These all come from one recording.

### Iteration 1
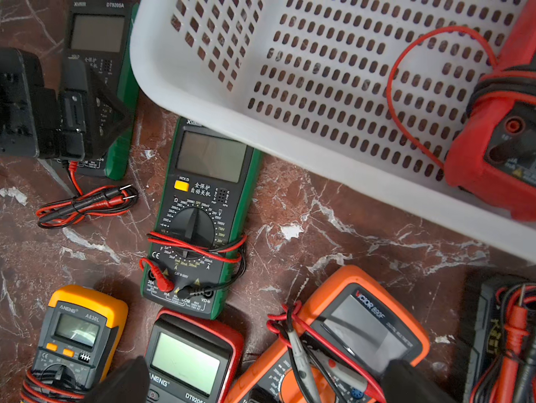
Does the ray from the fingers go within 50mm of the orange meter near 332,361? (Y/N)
N
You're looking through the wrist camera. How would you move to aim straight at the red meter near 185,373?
left by 73mm / down by 126mm

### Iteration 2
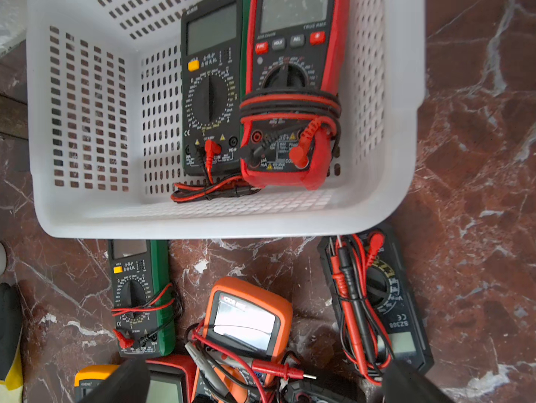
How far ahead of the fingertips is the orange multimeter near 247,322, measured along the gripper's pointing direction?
108mm
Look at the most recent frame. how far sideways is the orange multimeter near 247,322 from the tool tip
left by 17mm
